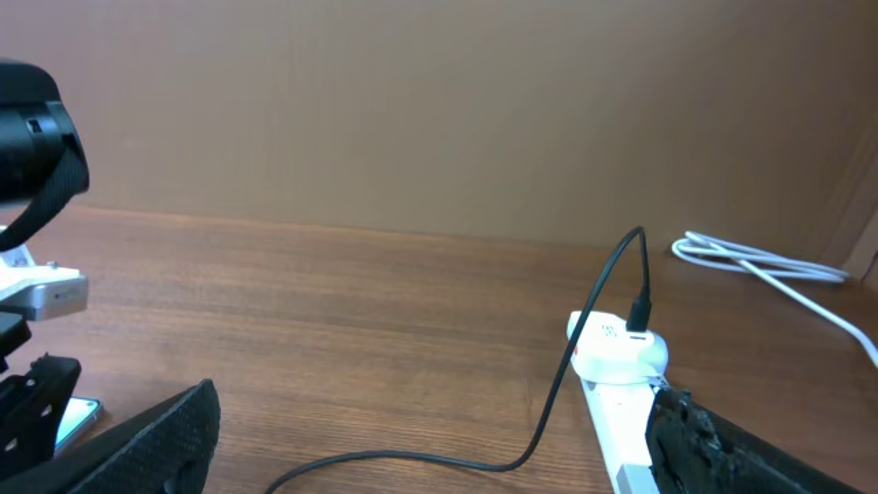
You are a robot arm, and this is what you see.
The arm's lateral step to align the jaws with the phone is 9.8 inches to the left.
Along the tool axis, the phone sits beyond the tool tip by 6.4 inches.
